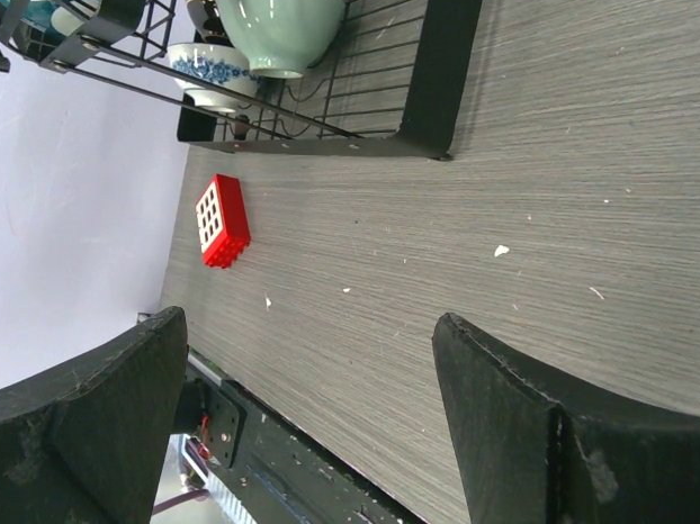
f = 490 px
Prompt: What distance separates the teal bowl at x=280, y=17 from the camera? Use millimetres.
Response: Roughly 406 mm

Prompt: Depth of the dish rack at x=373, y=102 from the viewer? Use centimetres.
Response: Roughly 42.6 cm

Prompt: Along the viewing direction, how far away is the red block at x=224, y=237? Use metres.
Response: Roughly 0.560 m

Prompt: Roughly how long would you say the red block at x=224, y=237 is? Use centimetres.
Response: Roughly 11.2 cm

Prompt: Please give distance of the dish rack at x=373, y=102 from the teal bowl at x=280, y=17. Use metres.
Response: Roughly 0.105 m

